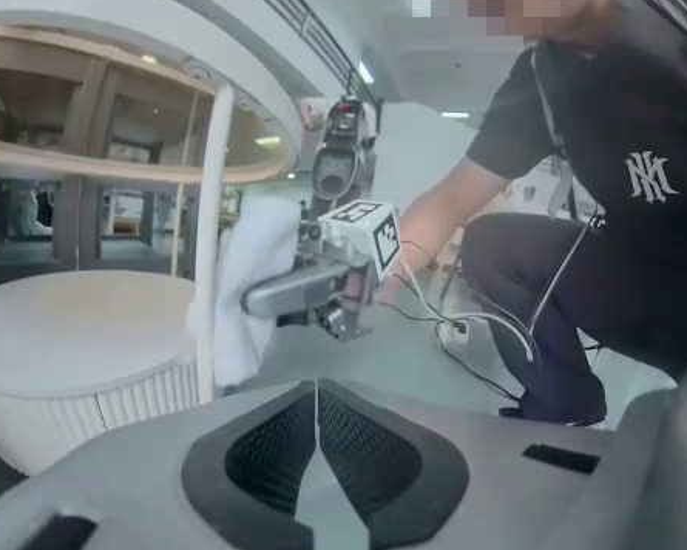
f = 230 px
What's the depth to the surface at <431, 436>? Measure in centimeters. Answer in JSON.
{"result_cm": 6.4}
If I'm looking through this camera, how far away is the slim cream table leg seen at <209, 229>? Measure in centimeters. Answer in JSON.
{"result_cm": 13.6}
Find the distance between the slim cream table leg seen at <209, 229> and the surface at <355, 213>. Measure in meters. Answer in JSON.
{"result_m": 0.165}
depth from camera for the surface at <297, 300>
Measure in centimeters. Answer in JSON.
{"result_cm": 19.5}
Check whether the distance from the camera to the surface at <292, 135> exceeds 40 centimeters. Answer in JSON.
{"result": false}
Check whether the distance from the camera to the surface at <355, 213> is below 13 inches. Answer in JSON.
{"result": true}
